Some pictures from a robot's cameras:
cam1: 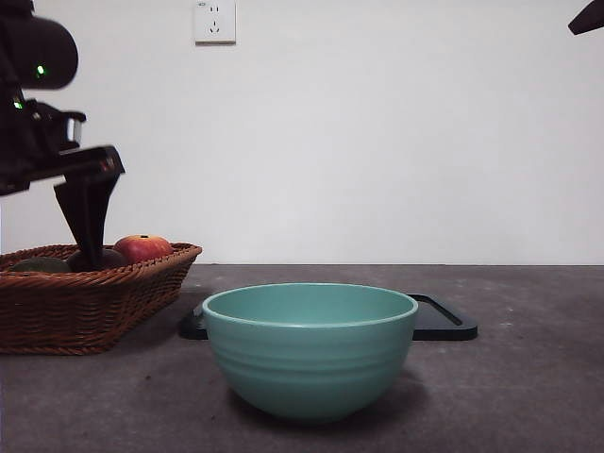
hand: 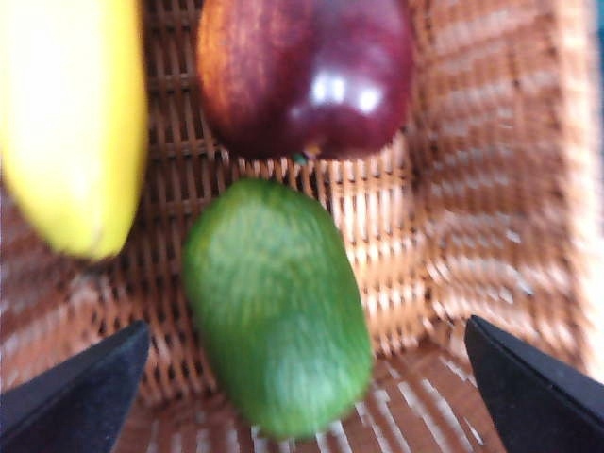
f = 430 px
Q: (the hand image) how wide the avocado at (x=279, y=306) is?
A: Looks like 5.0 centimeters.
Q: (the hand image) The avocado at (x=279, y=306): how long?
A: Estimated 7.7 centimeters.
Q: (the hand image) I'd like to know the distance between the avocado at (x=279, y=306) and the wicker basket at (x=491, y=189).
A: Around 8.5 centimeters.
